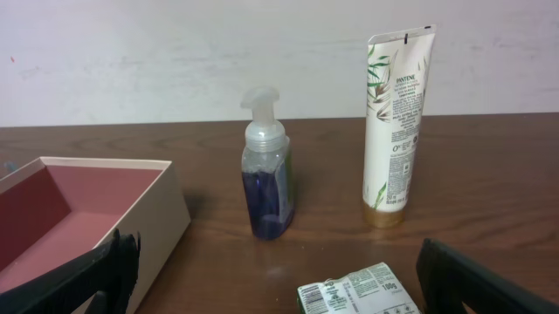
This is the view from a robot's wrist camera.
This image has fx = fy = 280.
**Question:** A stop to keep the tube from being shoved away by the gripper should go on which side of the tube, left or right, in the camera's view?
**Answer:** right

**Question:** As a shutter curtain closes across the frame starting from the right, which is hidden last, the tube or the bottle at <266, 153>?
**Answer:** the bottle

